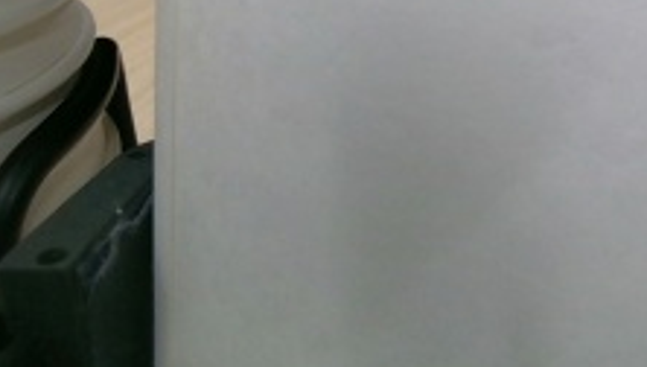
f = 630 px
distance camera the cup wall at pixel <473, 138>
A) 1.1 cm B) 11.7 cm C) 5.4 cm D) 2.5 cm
C

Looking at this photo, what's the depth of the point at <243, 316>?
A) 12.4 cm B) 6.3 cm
B

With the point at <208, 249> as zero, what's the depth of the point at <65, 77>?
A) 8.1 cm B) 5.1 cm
B

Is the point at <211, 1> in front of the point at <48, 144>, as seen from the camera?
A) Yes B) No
A

